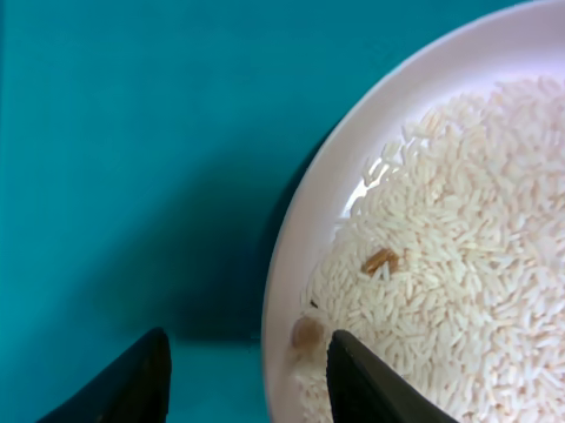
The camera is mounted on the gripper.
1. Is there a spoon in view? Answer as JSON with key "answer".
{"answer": "no"}
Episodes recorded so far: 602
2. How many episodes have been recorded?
602 episodes
3. Straight-line distance, the round plate at (299, 246) to the rice crumbs at (486, 235)?
distance from the round plate at (299, 246) to the rice crumbs at (486, 235) is roughly 0.057 meters
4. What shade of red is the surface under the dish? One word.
Teal
5. Could you estimate how far the spot at (110, 176) is from the camera?
The photo places the spot at (110, 176) at a depth of 0.124 meters.
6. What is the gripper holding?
It doesn't appear to be holding anything; its fingers are open on either side of the dish's rim.
